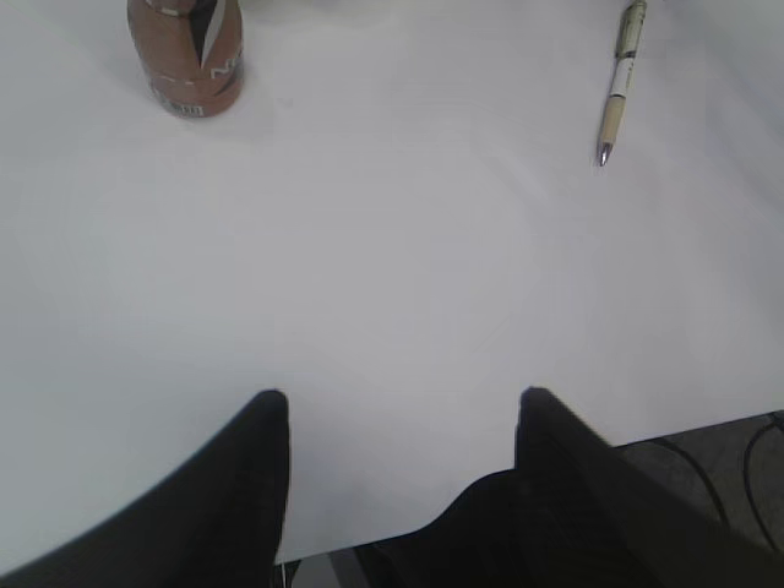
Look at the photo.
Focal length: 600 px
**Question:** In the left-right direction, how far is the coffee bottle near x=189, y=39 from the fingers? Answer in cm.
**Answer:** My estimate is 10.3 cm to the left.

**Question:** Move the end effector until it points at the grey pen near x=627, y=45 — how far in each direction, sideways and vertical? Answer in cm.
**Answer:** Move the gripper 17.3 cm to the right and 6.9 cm up.

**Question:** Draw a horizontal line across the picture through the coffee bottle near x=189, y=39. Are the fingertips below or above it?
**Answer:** The fingertips appear below the coffee bottle near x=189, y=39 in the picture.

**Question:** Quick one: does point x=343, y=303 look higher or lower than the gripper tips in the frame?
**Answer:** Point x=343, y=303 is higher in the frame.

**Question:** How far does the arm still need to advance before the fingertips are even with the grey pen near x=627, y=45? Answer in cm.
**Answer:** The grey pen near x=627, y=45: 39.3 cm.

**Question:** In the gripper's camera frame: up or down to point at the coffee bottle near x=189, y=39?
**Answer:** I'd say up.

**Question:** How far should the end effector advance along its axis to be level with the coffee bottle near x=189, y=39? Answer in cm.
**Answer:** The coffee bottle near x=189, y=39 is 21.7 cm ahead.

